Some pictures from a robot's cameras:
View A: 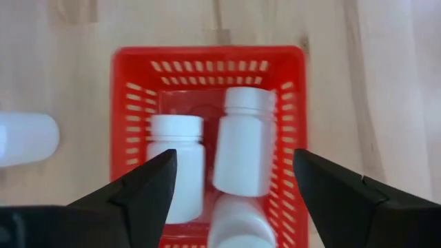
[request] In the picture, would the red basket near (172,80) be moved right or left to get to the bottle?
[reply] right
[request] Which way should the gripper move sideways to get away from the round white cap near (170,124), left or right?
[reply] right
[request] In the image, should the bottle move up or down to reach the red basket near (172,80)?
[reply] up
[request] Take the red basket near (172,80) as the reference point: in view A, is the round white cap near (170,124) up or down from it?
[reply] down
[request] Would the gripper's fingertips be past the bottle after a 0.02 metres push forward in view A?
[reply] no
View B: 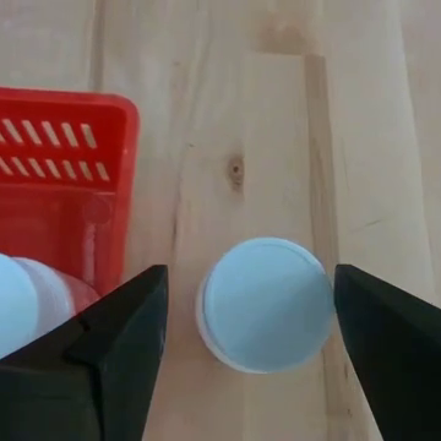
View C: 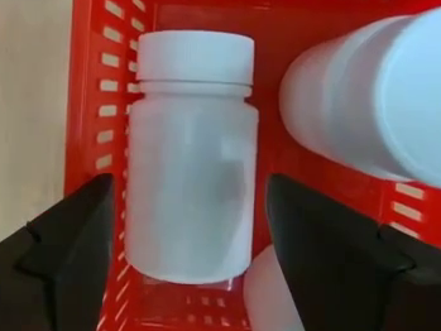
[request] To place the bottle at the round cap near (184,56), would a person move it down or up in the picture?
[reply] up
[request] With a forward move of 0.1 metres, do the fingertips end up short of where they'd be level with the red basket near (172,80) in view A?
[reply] no
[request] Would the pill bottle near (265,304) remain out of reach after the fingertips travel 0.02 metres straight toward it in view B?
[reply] no
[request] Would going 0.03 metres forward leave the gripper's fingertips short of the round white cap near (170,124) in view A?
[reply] yes
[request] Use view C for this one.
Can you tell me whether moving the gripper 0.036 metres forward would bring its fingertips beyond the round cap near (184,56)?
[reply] yes
